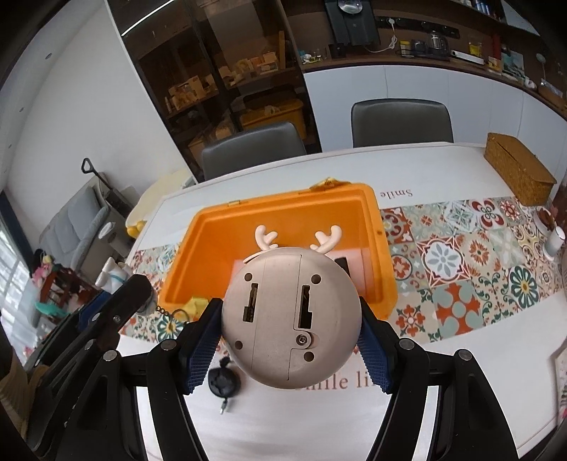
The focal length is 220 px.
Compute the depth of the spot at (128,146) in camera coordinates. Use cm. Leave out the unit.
136.4
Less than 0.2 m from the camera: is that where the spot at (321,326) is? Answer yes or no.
Yes
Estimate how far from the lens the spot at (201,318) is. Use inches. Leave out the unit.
3.6
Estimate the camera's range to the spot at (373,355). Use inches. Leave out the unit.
3.1
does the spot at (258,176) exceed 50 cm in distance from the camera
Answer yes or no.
Yes
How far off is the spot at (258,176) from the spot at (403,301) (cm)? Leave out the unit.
55.3
